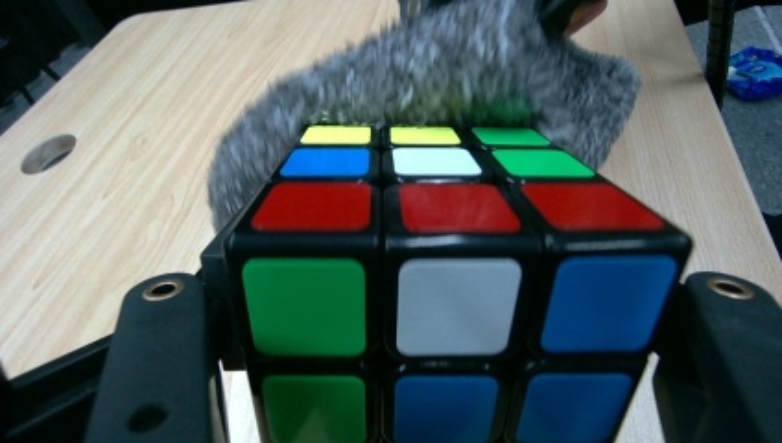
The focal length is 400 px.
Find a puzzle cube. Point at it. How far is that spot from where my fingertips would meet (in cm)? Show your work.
Where the fingertips would meet: pixel (408, 204), depth ≈ 10.8 cm
Puzzle cube: pixel (456, 277), depth ≈ 6.1 cm
Ahead = object depth - fingertip depth = 6.1 - 10.8 = -4.7 cm
Right of the fingertips ≈ 0.5 cm
Down from the fingertips ≈ 1.3 cm
Distance = sqrt(ahead^2 + right^2 + down^2) = sqrt((-4.7)^2 + 0.5^2 + 1.3^2) = 4.9 cm
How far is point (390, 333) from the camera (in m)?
0.065
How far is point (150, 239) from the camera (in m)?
0.268
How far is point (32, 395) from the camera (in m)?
0.064
